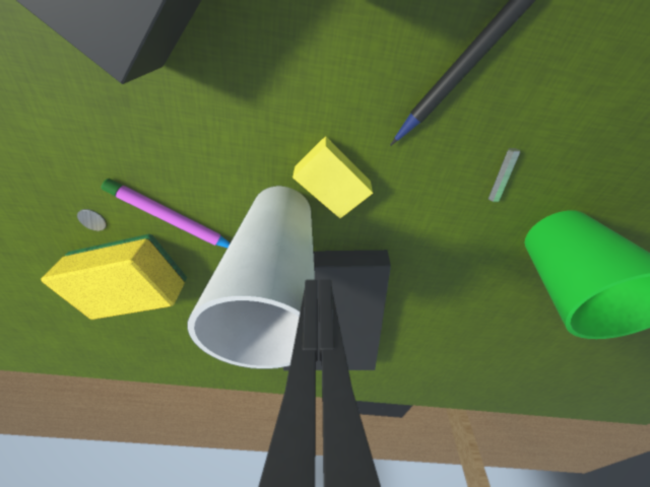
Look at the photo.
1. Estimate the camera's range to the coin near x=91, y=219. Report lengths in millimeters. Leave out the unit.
244
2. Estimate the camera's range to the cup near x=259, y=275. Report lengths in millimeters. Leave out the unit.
141
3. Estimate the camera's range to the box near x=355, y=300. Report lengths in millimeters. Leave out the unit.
276
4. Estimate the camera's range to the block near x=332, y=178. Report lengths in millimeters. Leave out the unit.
199
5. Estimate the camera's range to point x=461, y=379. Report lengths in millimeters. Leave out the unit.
422
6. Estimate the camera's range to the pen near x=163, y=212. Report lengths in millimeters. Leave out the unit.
230
